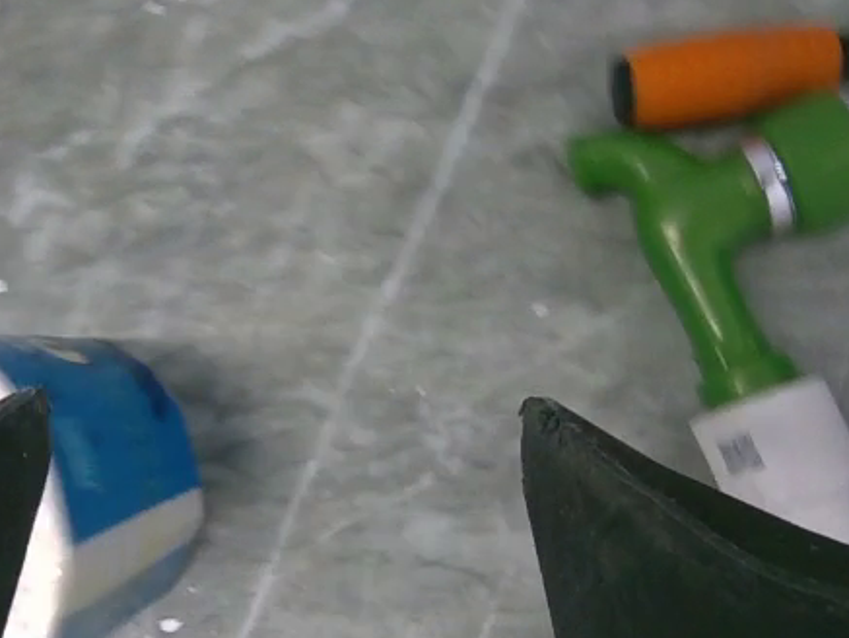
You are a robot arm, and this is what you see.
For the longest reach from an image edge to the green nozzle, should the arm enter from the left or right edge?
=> left
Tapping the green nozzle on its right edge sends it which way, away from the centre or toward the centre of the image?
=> toward the centre
